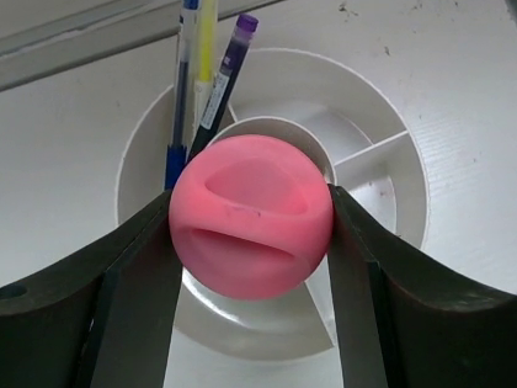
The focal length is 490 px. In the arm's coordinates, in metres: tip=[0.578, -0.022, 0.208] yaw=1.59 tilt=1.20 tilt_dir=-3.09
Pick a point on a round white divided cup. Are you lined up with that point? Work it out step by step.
Round white divided cup: pixel (382, 113)
Spot straight below the gripper: (256, 198)
Gap right in the image ≈ 0.055 m
Gap up in the image ≈ 0.063 m
Image right, in the arm's axes = (cos(yaw), sin(yaw)) = (cos(1.59), sin(1.59)) = (-0.019, 1.000)
Image up, in the arm's axes = (-sin(yaw), cos(yaw)) = (-1.000, -0.019)
Move = gap right × image right + gap up × image up = 0.055 × (-0.019, 1.000) + 0.063 × (-1.000, -0.019) = (-0.064, 0.054) m
New position = tip + move = (0.578, -0.022) + (-0.064, 0.054) = (0.514, 0.032) m
Length of the move = √((-0.064)² + 0.054²) = 0.084 m
Lined up (within 0.02 m)? 0.084 ≥ 0.02, so no
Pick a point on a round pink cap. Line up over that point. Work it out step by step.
Round pink cap: pixel (250, 222)
Spot straight below the gripper: (256, 198)
Gap right in the image ≈ 0.004 m
Gap up in the image ≈ -0.013 m
Image right, in the arm's axes = (cos(yaw), sin(yaw)) = (cos(1.59), sin(1.59)) = (-0.019, 1.000)
Image up, in the arm's axes = (-sin(yaw), cos(yaw)) = (-1.000, -0.019)
Move = gap right × image right + gap up × image up = 0.004 × (-0.019, 1.000) + (-0.013) × (-1.000, -0.019) = (0.013, 0.004) m
New position = tip + move = (0.578, -0.022) + (0.013, 0.004) = (0.591, -0.018) m
Length of the move = √(0.013² + 0.004²) = 0.014 m
Lined up before the move (within 0.02 m)? 0.014 < 0.02, so yes
